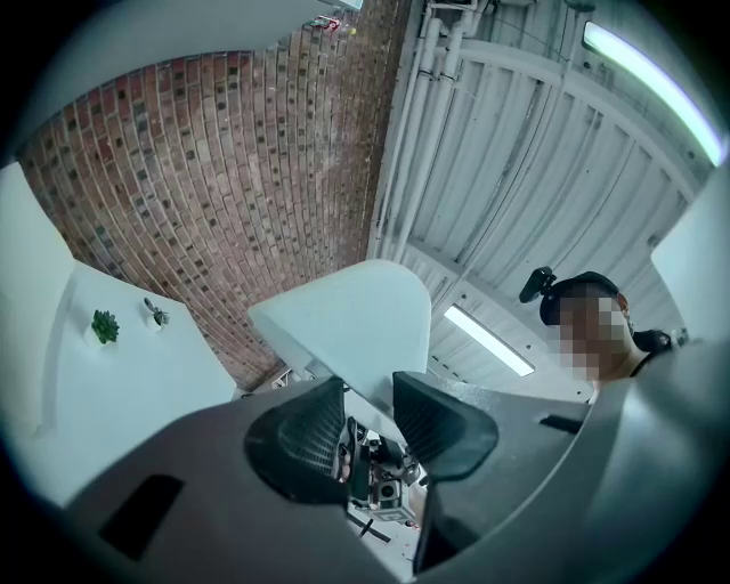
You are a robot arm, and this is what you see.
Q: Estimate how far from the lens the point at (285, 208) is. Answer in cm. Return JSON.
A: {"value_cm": 104.8}
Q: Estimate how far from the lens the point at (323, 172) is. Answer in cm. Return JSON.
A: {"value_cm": 108.7}
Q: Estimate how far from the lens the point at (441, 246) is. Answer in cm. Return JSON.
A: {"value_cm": 192.4}
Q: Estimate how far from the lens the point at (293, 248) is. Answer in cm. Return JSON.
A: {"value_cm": 131.5}
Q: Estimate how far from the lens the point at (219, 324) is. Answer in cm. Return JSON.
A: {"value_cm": 110.5}
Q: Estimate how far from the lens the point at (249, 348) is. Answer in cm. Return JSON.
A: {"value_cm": 152.1}
